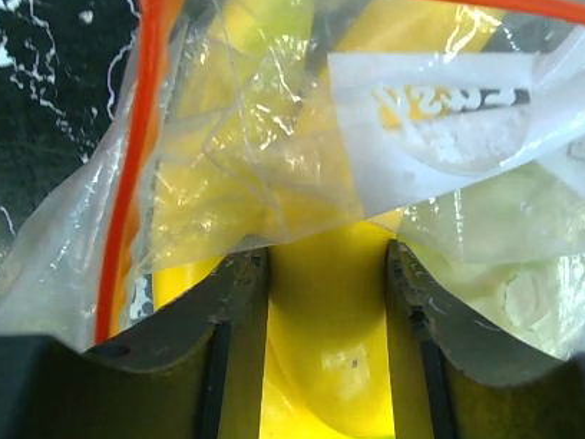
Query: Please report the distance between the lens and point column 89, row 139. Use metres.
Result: 0.242
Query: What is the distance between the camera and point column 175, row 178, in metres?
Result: 0.152
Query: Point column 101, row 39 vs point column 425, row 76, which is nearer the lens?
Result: point column 425, row 76
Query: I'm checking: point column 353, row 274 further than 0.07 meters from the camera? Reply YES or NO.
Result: YES.
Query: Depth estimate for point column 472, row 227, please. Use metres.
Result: 0.149
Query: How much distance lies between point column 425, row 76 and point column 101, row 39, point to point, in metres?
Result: 0.165
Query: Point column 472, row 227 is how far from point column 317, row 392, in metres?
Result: 0.060
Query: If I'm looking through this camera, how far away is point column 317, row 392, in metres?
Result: 0.145
